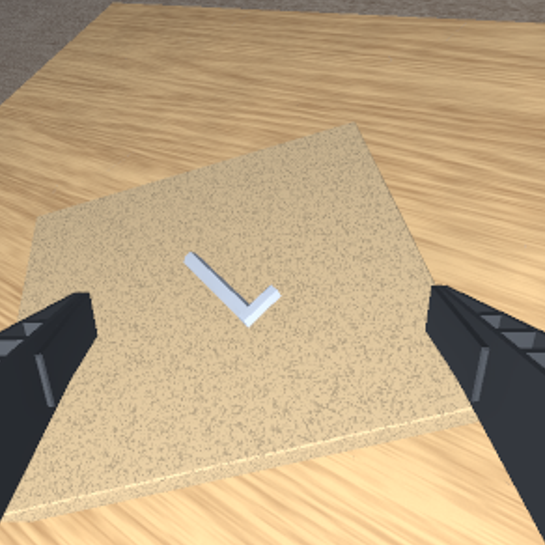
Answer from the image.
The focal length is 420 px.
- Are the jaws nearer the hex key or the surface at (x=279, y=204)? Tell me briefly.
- The answer is the hex key.
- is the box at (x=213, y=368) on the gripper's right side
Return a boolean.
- False
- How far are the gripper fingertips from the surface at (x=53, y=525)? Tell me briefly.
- The fingertips are 0.166m from the surface at (x=53, y=525).
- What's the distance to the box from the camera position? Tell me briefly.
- Somewhere near 0.188m.
